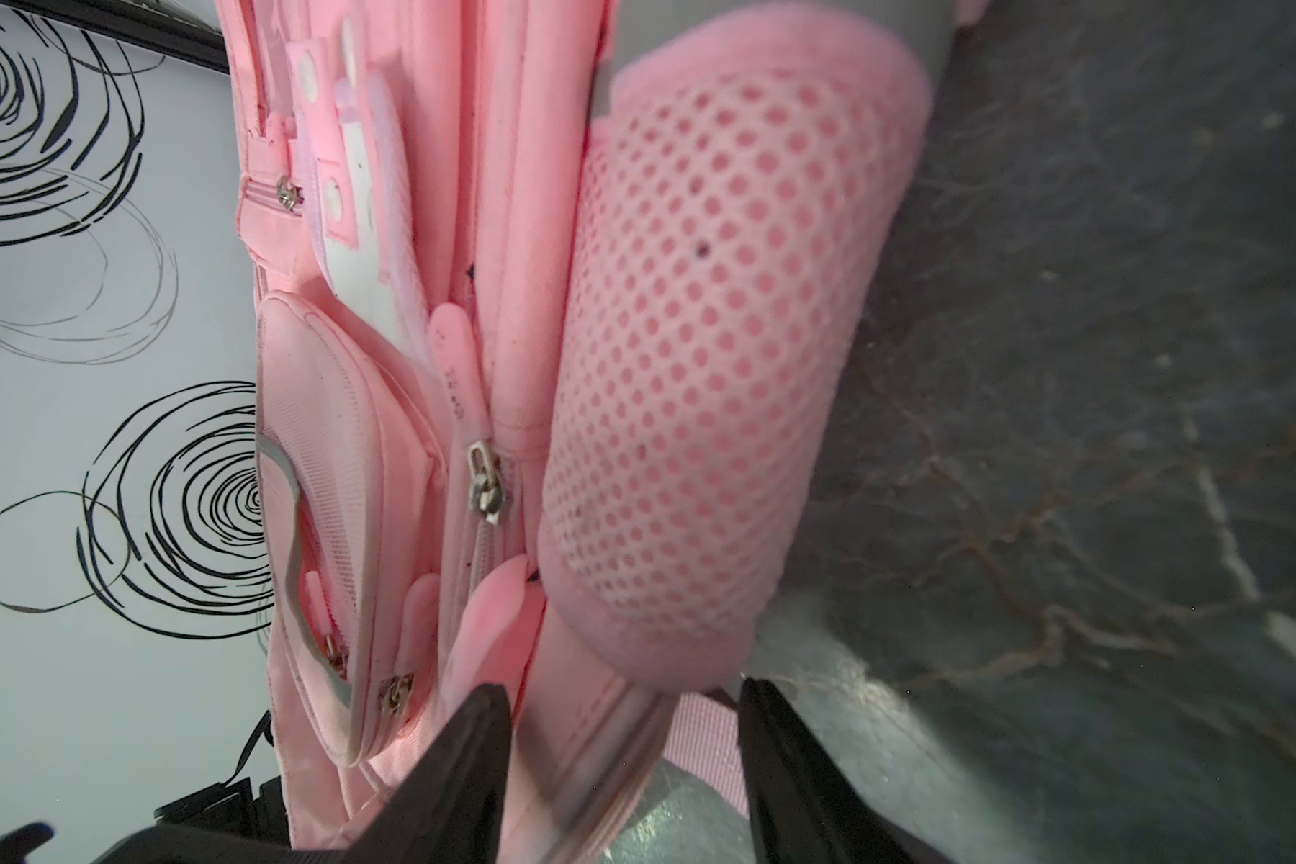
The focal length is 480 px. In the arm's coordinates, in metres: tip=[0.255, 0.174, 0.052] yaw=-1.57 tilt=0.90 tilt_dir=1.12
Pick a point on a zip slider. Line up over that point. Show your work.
Zip slider: at (485, 493)
Going straight down, the gripper lands at: (614, 705)
Gap right in the image ≈ -0.031 m
Gap up in the image ≈ 0.035 m
Image right, in the arm's axes = (cos(yaw), sin(yaw)) = (cos(-1.57), sin(-1.57)) = (0.001, -1.000)
Image up, in the arm's axes = (-sin(yaw), cos(yaw)) = (1.000, 0.001)
Move = gap right × image right + gap up × image up = -0.031 × (0.001, -1.000) + 0.035 × (1.000, 0.001) = (0.035, 0.031) m
Goal = tip + move = (0.255, 0.174) + (0.035, 0.031) = (0.290, 0.205) m
Length of the move = √(0.035² + 0.031²) = 0.047 m
Lined up already (within 0.02 m)? 0.047 ≥ 0.02, so no
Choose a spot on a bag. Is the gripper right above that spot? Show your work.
Bag: at (480, 370)
Going straight down, the gripper lands at: (614, 705)
Gap right in the image ≈ -0.031 m
Gap up in the image ≈ 0.060 m
Image right, in the arm's axes = (cos(yaw), sin(yaw)) = (cos(-1.57), sin(-1.57)) = (0.001, -1.000)
Image up, in the arm's axes = (-sin(yaw), cos(yaw)) = (1.000, 0.001)
Move = gap right × image right + gap up × image up = -0.031 × (0.001, -1.000) + 0.060 × (1.000, 0.001) = (0.060, 0.031) m
Goal = tip + move = (0.255, 0.174) + (0.060, 0.031) = (0.315, 0.205) m
Length of the move = √(0.060² + 0.031²) = 0.068 m
Lined up (within 0.02 m)? 0.068 ≥ 0.02, so no
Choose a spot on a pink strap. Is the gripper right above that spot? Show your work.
Pink strap: at (701, 745)
Going straight down, the gripper lands at: (614, 705)
Gap right in the image ≈ -0.011 m, after correcting for the viewing angle (in raw pixels, the point is right of the landing spot)
Gap up in the image ≈ -0.037 m
Image right, in the arm's axes = (cos(yaw), sin(yaw)) = (cos(-1.57), sin(-1.57)) = (0.001, -1.000)
Image up, in the arm's axes = (-sin(yaw), cos(yaw)) = (1.000, 0.001)
Move = gap right × image right + gap up × image up = -0.011 × (0.001, -1.000) + (-0.037) × (1.000, 0.001) = (-0.037, 0.011) m
Goal = tip + move = (0.255, 0.174) + (-0.037, 0.011) = (0.218, 0.185) m
Length of the move = √((-0.037)² + 0.011²) = 0.039 m
Lined up (within 0.02 m)? 0.039 ≥ 0.02, so no
